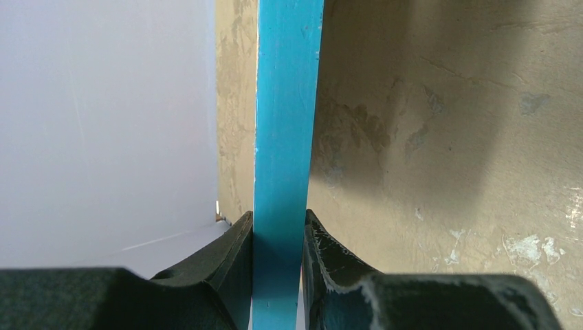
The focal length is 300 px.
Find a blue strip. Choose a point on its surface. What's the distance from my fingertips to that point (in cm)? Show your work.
Where the fingertips would meet: pixel (280, 217), depth: about 14.8 cm
Blue strip: pixel (290, 17), depth: about 8.7 cm
Ahead = object depth - fingertip depth = 8.7 - 14.8 = -6.1 cm
Right of the fingertips: about 0.6 cm
Down from the fingertips: about -6.9 cm
Distance = sqrt(ahead^2 + right^2 + down^2) = sqrt((-6.1)^2 + 0.6^2 + (-6.9)^2) = 9.2 cm
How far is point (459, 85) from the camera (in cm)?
24.2
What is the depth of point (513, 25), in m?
0.207
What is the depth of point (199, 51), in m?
0.580
